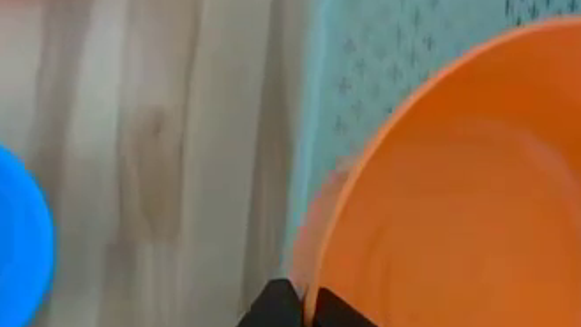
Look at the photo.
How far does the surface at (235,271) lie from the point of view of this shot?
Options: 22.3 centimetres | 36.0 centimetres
36.0 centimetres
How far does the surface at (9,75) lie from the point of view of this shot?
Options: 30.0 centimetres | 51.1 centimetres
30.0 centimetres
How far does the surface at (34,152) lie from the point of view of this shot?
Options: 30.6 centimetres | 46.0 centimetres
30.6 centimetres
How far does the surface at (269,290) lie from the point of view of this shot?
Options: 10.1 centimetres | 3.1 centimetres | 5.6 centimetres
10.1 centimetres
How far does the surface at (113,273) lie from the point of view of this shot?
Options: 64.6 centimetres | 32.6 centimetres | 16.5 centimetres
32.6 centimetres
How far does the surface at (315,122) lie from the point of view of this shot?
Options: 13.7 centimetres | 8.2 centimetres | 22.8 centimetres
22.8 centimetres
